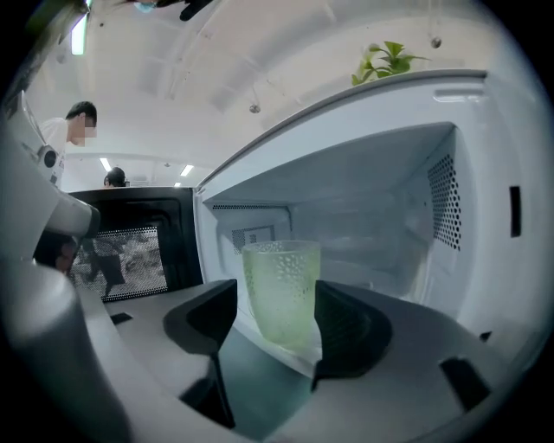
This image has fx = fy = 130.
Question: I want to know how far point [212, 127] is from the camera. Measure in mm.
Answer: It's 2315 mm away.

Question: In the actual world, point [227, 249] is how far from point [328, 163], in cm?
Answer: Close to 23 cm.

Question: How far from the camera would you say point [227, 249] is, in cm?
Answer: Roughly 24 cm from the viewpoint.

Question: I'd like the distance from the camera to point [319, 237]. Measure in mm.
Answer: Maybe 356 mm.

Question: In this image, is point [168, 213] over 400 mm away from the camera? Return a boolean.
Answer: False

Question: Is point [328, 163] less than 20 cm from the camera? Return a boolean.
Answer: True

